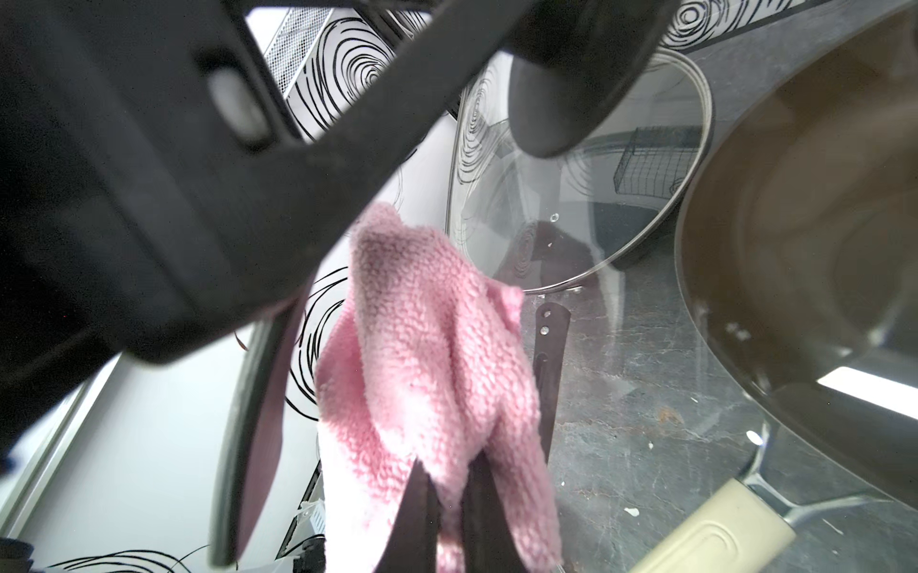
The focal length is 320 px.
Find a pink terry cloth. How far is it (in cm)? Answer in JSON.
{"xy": [427, 357], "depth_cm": 8.3}
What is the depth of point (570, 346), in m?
0.379
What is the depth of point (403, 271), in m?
0.091
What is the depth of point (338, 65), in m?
0.602
